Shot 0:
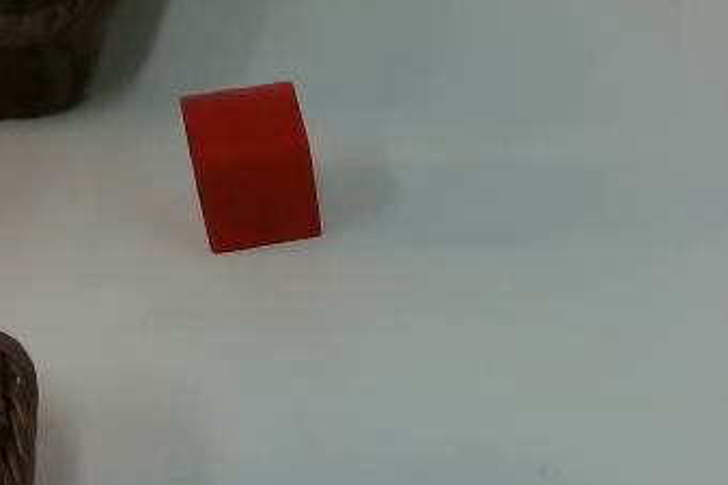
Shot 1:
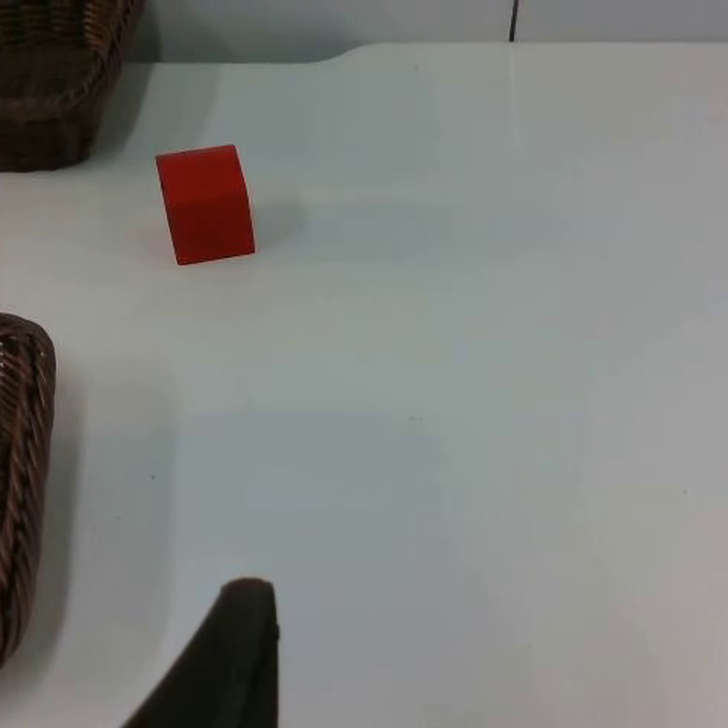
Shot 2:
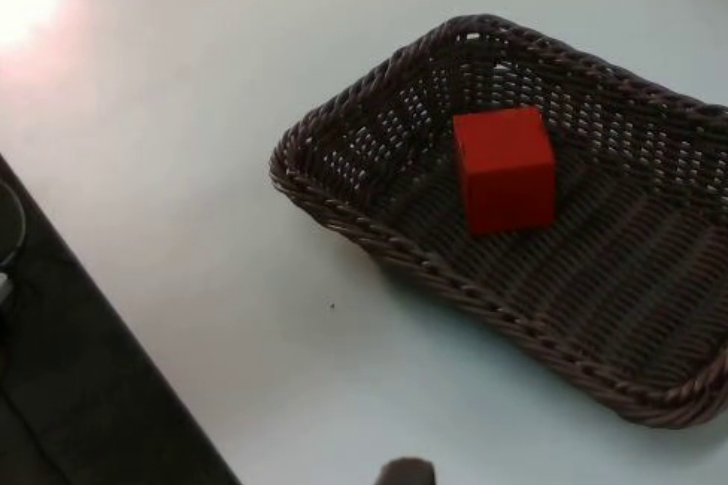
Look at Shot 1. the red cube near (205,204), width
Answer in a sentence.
Side to side, the width of the red cube near (205,204) is about 1.9 inches.
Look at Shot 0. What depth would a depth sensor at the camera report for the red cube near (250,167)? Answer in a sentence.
The estimated depth of the red cube near (250,167) from the camera is 21.0 inches.
